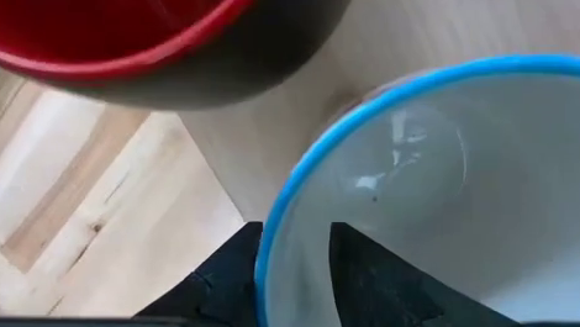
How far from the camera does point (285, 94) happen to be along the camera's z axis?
0.169 metres

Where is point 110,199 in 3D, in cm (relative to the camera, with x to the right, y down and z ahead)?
(-10.9, 2.2, 23.5)

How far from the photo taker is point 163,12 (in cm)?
16.8

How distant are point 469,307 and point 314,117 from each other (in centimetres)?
11.5

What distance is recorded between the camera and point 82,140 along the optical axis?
0.748 feet

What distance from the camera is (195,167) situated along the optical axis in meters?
0.225

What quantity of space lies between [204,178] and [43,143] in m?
0.101

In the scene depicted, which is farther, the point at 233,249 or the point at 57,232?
the point at 57,232

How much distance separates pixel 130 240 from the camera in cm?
24.0

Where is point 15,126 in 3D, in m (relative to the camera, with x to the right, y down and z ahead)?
(-0.165, -0.022, 0.229)

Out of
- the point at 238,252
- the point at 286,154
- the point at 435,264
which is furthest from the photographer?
the point at 286,154

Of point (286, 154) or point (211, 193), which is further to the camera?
point (211, 193)

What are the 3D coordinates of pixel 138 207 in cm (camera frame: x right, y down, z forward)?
(-9.1, 2.7, 23.4)

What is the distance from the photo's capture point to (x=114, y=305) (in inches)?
9.91

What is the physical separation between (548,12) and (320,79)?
0.284 ft

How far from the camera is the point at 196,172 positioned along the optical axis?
225 millimetres

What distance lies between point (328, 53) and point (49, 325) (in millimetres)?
147

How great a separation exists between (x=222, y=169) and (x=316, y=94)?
0.173ft

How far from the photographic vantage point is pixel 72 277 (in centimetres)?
25.0

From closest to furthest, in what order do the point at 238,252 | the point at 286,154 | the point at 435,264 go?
1. the point at 238,252
2. the point at 435,264
3. the point at 286,154

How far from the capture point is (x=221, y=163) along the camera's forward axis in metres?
0.178

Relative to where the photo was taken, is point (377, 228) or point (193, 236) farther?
point (193, 236)

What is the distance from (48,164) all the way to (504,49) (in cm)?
24.4
